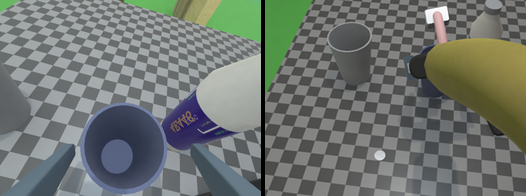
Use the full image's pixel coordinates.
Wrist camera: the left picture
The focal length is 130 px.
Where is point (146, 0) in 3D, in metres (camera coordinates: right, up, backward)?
(0.276, 1.715, -2.233)

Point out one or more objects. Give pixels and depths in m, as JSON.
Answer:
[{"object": "bottle", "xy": [217, 106], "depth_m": 0.105}, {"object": "cup", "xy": [123, 148], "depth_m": 0.189}]

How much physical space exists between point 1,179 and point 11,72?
0.172m

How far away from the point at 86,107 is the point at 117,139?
3.01 inches

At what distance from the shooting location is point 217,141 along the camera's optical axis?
22.6 cm

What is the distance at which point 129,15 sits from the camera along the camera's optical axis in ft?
1.321

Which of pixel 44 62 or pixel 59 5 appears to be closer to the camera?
pixel 44 62

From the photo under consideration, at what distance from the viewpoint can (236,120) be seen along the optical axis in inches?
3.94

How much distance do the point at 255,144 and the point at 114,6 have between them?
514 millimetres

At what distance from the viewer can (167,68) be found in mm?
304

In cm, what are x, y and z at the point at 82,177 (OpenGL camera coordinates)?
(-6.3, -10.3, -16.6)

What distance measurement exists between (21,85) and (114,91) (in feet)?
0.515

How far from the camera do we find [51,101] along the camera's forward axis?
0.697ft

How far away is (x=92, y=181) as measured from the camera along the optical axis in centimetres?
16.5

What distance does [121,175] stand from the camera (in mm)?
150

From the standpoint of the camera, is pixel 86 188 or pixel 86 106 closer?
pixel 86 188

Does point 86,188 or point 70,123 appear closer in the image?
point 86,188

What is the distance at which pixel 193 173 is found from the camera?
19.2cm
